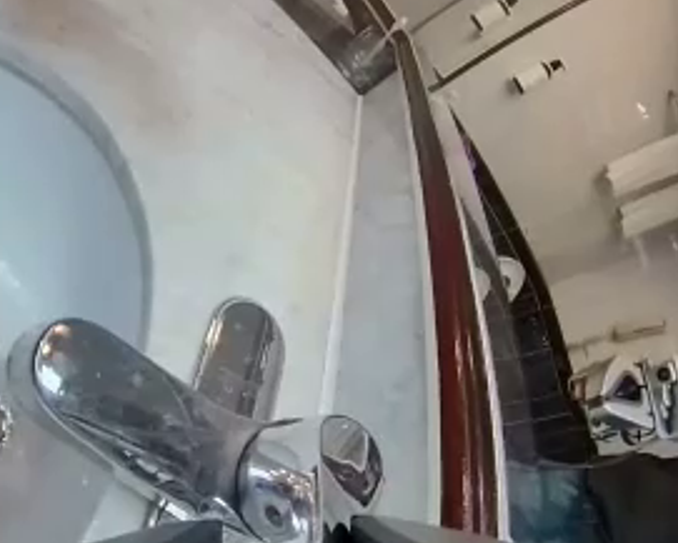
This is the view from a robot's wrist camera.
Q1. I need the actual distance from the spot at x=561, y=26 to the spot at x=606, y=108, not the on-screen one.
A) 16.8 cm
B) 32.7 cm
A1. B)

Q2. I need the actual distance from the spot at x=291, y=434 to the spot at x=636, y=401, not the on-screen one.
A) 29.5 cm
B) 45.8 cm
A2. B)

Q3. I need the actual distance from the spot at x=8, y=63 to the spot at x=83, y=143, not the on-screen one.
A) 8.7 cm
B) 18.1 cm
A3. A)

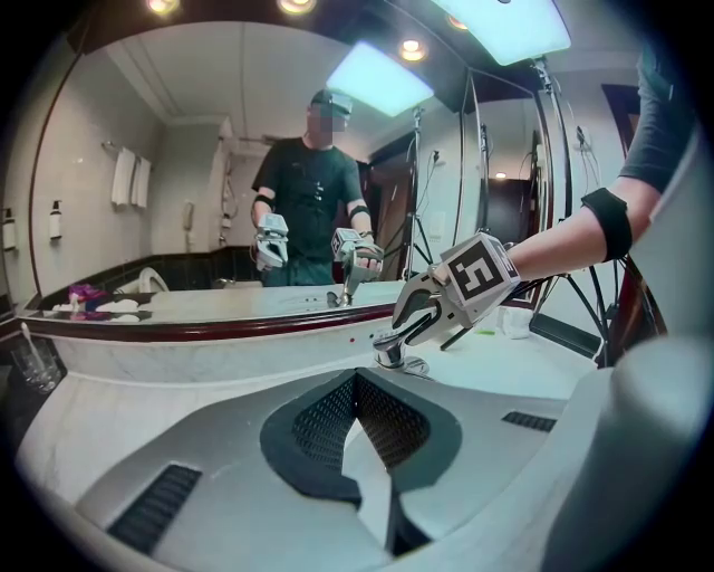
Q4. I need the actual distance from the spot at x=211, y=358 to the faucet located at x=389, y=354, not the on-screen one.
A) 7.7 cm
B) 15.5 cm
C) 3.8 cm
D) 31.6 cm
A4. D)

Q5. I need the actual distance from the spot at x=372, y=326 to the spot at x=481, y=168, not the on-screen one.
A) 97.3 cm
B) 52.8 cm
C) 179.3 cm
D) 28.7 cm
A5. A)

Q6. I need the actual distance from the spot at x=322, y=170 to the spot at x=307, y=346, not the on-screen one.
A) 37.4 cm
B) 80.7 cm
C) 174.0 cm
D) 375.1 cm
A6. B)

